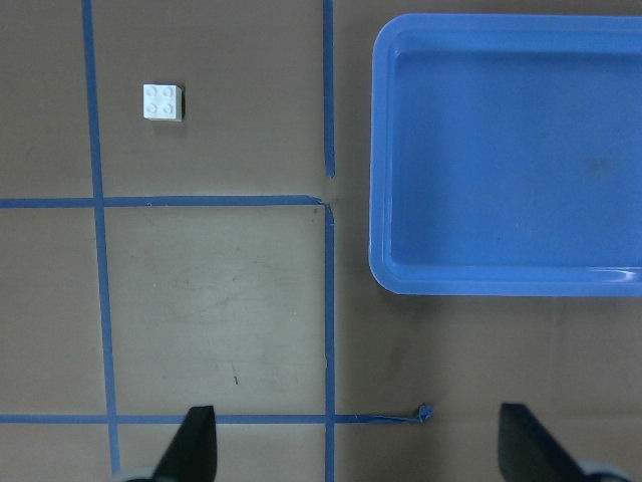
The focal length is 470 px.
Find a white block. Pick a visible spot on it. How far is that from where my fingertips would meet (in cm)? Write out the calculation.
Where the fingertips would meet: pixel (359, 409), depth ≈ 16.0 cm
White block: pixel (162, 99), depth ≈ 45.4 cm
Forward = object depth - fingertip depth = 45.4 - 16.0 = 29.4 cm
Right of the fingertips ≈ -17.0 cm
Down from the fingertips ≈ -19.7 cm
Distance = sqrt(forward^2 + right^2 + down^2) = sqrt(29.4^2 + (-17.0)^2 + (-19.7)^2) = 39.3 cm
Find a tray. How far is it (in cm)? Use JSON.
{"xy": [507, 175], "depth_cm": 47.6}
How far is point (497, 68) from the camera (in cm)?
46.4
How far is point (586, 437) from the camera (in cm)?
51.2
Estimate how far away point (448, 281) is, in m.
0.463
